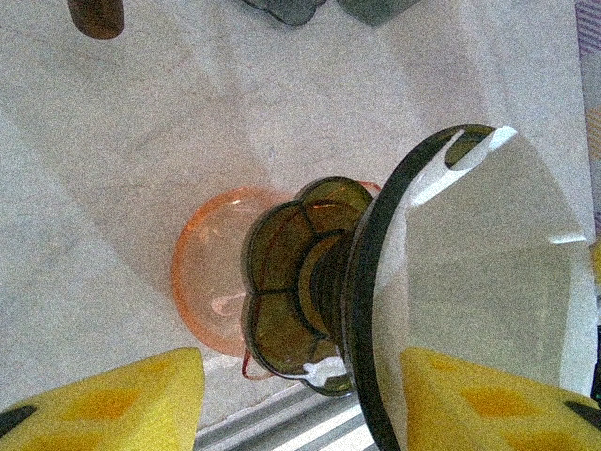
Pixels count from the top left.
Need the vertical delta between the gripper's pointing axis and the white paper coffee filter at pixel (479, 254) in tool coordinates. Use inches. up 0.4
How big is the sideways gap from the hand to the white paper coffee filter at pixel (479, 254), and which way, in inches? right 2.4
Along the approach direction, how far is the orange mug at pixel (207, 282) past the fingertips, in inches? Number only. 4.7
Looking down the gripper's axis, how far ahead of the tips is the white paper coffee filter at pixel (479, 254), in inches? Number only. 1.6
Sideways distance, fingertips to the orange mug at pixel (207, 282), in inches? left 2.1
